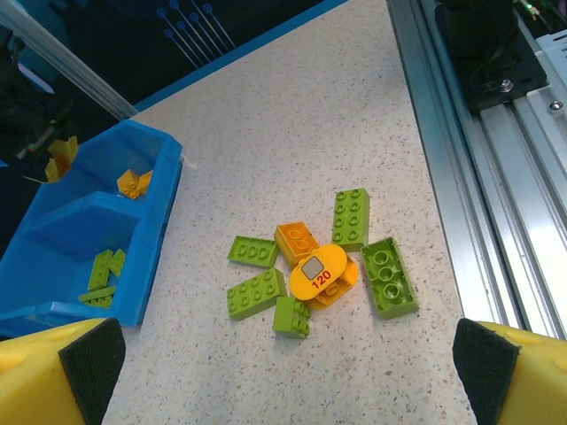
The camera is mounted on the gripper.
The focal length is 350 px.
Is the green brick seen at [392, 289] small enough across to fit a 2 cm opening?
no
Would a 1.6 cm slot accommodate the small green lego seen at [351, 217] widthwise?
no
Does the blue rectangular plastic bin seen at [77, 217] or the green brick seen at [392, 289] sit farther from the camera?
blue rectangular plastic bin
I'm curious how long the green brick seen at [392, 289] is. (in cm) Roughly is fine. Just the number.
7
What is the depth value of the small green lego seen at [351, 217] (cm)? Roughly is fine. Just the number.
34
